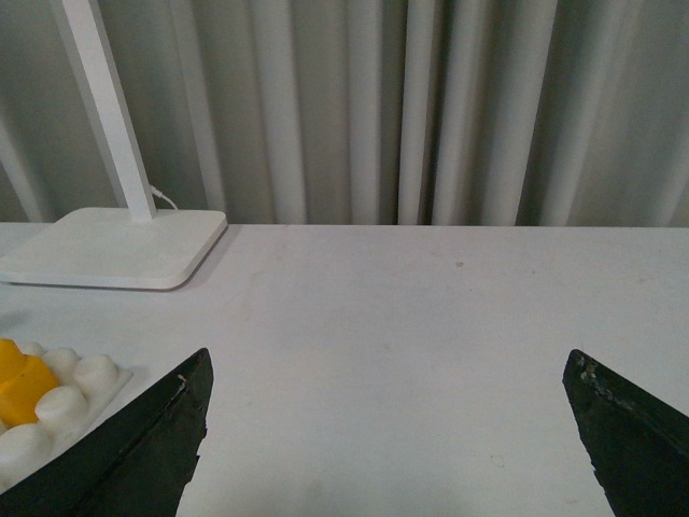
Q1. Is the spot at pixel [71, 185] nearer to the camera than the spot at pixel [126, 390], or the other way round? Reply in plain English.
A1. The spot at pixel [126, 390] is closest.

Q2. How far into the scene is the spot at pixel [445, 109], counting from the camera? A rough figure will do. Reply in plain English.
A2. The spot at pixel [445, 109] sits about 49 centimeters away.

Q3. Compute the norm of the vector from the spot at pixel [445, 109] to the spot at pixel [126, 390]. A rough figure will do. Reply in plain English.
A3. My estimate is 43 centimeters.

Q4. Which sits closer to the camera, the spot at pixel [447, 495] or the spot at pixel [318, 405], in this frame? Reply in plain English.
A4. I'd say the spot at pixel [447, 495].

Q5. How far are the spot at pixel [318, 405] and the spot at pixel [648, 212] from each other? A rough figure will do. Reply in plain English.
A5. They're about 51 centimeters apart.

